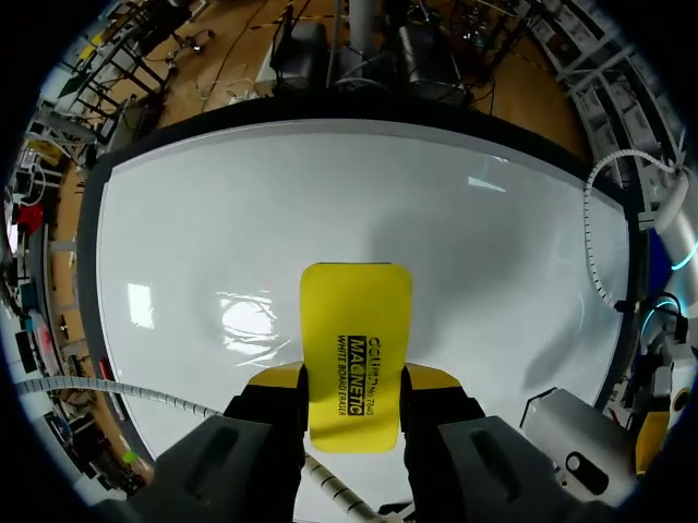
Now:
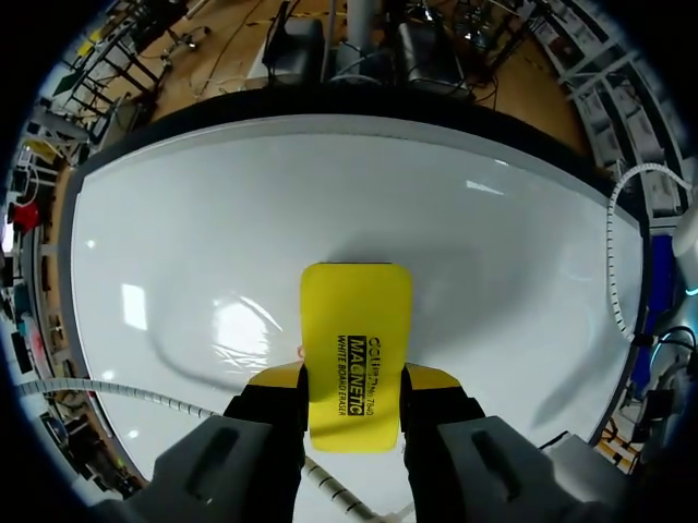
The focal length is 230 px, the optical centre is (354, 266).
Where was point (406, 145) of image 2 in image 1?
[403, 142]
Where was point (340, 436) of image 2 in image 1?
moved
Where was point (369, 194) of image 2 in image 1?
[376, 178]
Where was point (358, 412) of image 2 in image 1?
moved
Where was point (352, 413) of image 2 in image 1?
moved
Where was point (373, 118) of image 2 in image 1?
[378, 122]
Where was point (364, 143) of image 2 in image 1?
[372, 141]
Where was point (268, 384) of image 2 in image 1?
on the gripper
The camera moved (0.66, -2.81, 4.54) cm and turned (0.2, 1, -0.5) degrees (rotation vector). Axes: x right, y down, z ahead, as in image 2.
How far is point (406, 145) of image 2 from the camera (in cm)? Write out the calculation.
Same point in image 1: (403, 142)
Lens distortion: too large to triangulate
Estimated depth ≈ 13.0 cm
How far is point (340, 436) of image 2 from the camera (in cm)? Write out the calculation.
Same point in image 1: it moved, so can't triangulate
Estimated depth ≈ 9.2 cm
